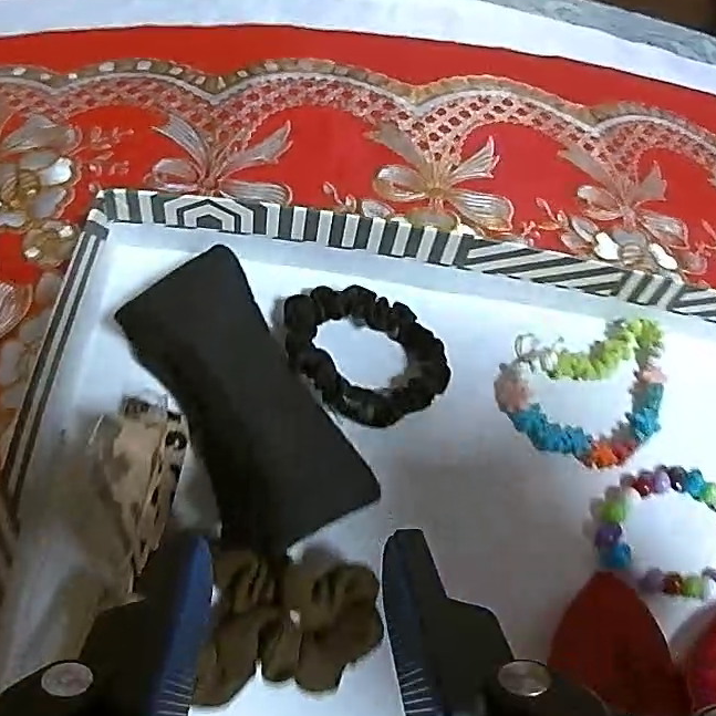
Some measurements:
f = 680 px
Scanning the photo from top to bottom, do you reach the red bow before the black scrunchie at <375, 408>? no
Would turning the camera left swing it away from or toward the red bow? away from
Which half of the photo should I crop off to keep the red bow, right or left? left
